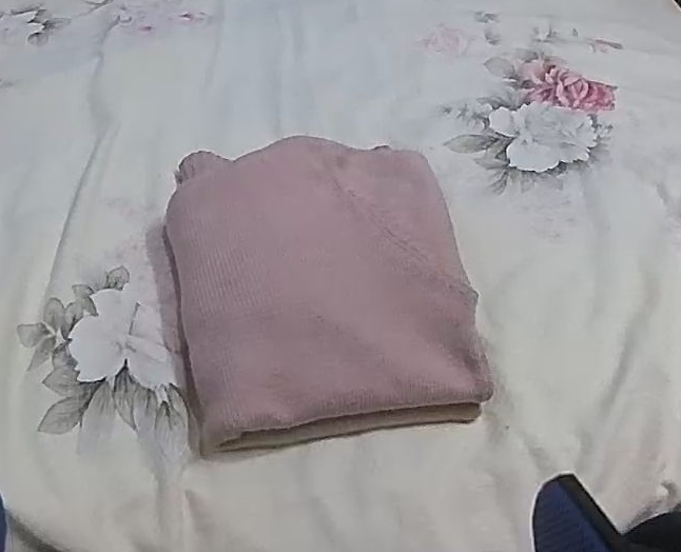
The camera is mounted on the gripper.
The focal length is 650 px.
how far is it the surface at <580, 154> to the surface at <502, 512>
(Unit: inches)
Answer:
16.7 in.
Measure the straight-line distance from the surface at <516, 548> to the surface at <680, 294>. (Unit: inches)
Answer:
11.9 in.
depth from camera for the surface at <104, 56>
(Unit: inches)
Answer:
28.3 in.
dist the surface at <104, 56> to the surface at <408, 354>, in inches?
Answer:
21.0 in.
